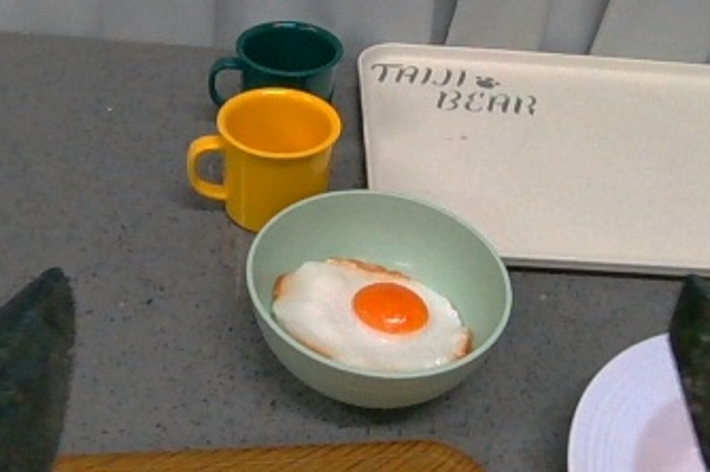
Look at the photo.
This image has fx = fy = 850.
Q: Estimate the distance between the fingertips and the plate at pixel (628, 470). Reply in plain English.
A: Distance is 0.335 m.
